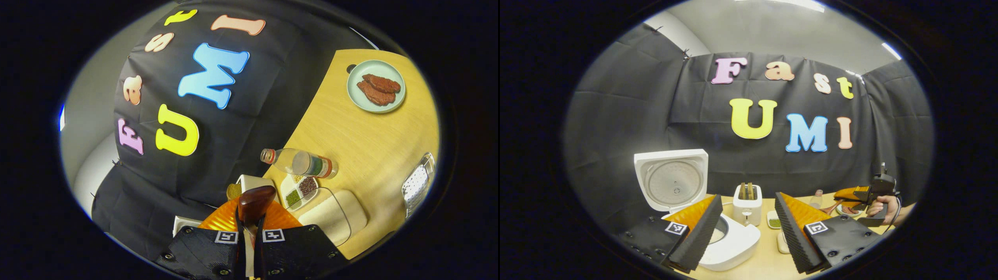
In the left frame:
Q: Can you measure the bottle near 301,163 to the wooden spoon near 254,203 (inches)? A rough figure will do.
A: The bottle near 301,163 and the wooden spoon near 254,203 sit about 8 inches from each other.
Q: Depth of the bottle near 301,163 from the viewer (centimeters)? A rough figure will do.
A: The z-distance from the camera to the bottle near 301,163 is 25 centimeters.
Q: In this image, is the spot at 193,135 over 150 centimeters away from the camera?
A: no
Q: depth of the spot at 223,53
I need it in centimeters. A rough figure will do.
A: Looking through the camera, the spot at 223,53 is about 47 centimeters away.
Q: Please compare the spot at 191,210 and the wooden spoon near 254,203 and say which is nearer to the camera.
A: Looking at the spot at 191,210 and the wooden spoon near 254,203, what sits nearer the lens is the wooden spoon near 254,203.
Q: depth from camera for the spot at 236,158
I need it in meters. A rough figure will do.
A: The spot at 236,158 has a depth from the camera of 0.75 meters.
